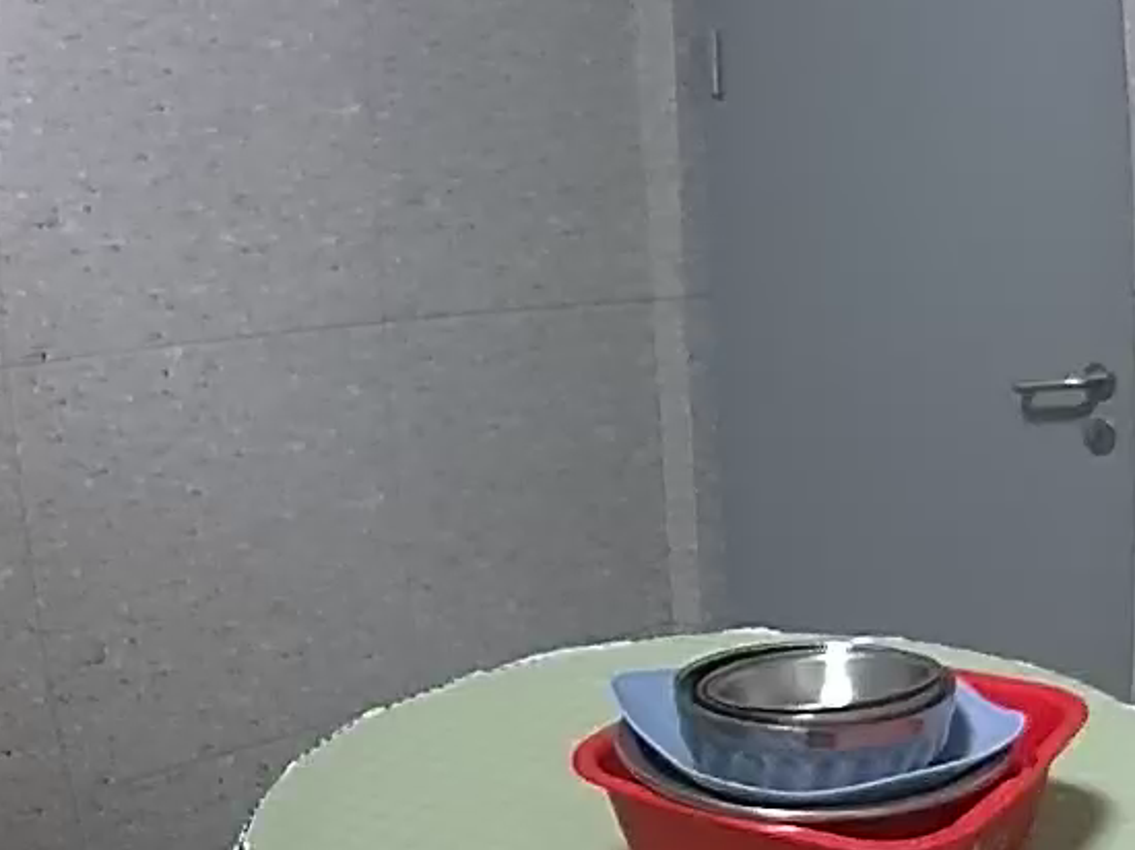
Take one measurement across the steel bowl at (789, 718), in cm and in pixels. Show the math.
Physical size ≈ 15.8 cm
Edge pixels: (680, 724), (958, 707)
Apparent size = sqrt((958 - 680)^2 + (724 - 707)^2) = 279 px
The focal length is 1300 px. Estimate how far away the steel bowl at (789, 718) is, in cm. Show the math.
Distance = focal length * physical size / apparent size = 1300 * 15.8 / 279 = 73.6 cm
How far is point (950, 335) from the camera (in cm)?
209.3
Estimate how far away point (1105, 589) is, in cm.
196.3
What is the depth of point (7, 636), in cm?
155.0
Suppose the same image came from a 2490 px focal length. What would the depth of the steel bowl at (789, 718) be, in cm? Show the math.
Distance = focal length * physical size / apparent size = 2490 * 15.8 / 279 = 141.0 cm
